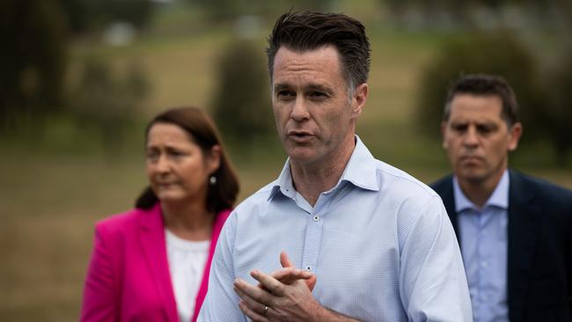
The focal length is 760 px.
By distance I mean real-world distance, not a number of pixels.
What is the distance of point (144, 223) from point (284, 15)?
6.51 feet

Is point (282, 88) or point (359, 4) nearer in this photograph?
point (282, 88)

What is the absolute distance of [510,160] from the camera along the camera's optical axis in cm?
1516

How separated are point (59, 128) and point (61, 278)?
9.52ft

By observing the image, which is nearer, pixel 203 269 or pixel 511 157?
pixel 203 269

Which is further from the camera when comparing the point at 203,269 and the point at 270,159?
the point at 270,159

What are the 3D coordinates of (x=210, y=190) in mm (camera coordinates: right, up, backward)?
(-434, -170, -4387)

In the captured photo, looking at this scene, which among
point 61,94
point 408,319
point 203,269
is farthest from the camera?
point 61,94

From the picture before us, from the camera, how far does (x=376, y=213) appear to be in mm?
2311

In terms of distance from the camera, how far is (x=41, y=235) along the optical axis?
13.9m

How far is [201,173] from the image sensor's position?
429cm

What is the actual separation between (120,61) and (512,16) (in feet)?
26.6

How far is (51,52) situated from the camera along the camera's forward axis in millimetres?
14664

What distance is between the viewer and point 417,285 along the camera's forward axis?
216 centimetres

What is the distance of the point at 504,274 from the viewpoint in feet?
12.3

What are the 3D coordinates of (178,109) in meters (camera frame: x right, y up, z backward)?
(-0.61, 0.29, -4.27)

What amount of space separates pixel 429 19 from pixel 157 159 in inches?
489

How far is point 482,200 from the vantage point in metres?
4.04

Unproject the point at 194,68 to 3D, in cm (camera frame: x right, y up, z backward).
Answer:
(-184, 186, -1522)

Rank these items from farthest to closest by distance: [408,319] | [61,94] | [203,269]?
[61,94], [203,269], [408,319]

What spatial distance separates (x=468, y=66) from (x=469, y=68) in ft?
0.34

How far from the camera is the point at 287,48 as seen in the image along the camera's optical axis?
7.73ft

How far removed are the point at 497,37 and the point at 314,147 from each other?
46.4ft
